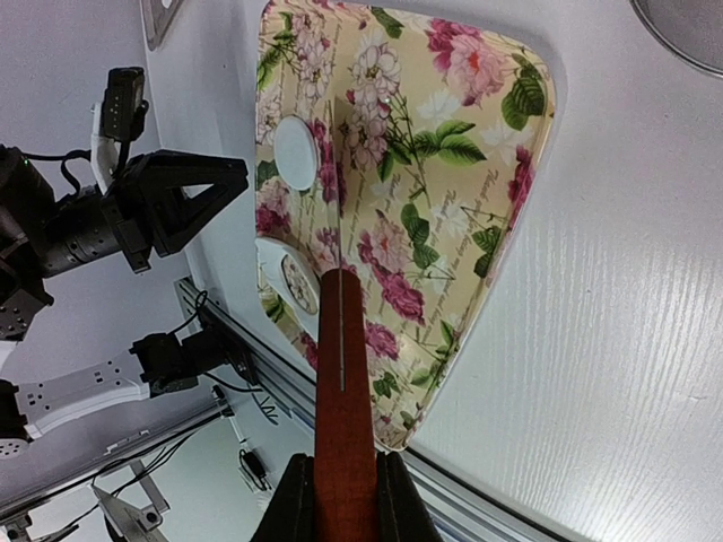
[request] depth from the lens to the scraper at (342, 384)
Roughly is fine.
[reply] 4 inches.
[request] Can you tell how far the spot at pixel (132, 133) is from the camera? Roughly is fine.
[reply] 9 inches.
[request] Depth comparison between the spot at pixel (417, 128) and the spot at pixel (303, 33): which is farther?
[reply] The spot at pixel (303, 33).
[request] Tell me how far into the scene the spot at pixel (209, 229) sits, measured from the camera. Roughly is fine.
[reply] 20 inches.
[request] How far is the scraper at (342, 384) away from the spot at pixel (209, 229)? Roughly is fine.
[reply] 18 inches.
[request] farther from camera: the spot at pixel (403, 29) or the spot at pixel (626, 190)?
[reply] The spot at pixel (403, 29).
